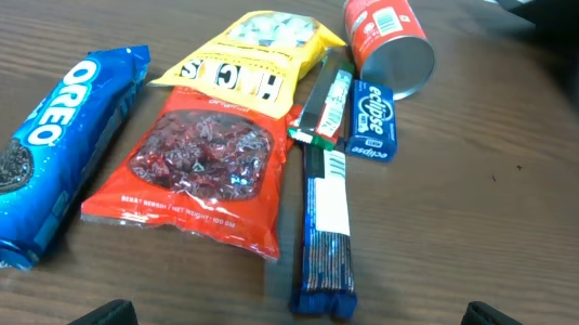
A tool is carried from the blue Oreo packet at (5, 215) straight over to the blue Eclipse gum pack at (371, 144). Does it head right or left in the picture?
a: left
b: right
b
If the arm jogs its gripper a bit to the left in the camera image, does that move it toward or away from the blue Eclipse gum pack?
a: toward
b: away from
b
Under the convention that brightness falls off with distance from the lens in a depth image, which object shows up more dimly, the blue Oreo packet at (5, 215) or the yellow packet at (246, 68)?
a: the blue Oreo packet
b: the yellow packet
b
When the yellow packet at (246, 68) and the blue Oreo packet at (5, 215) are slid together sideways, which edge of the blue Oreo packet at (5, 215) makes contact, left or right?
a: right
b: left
a
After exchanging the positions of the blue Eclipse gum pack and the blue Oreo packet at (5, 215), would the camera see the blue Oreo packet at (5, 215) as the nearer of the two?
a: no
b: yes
a
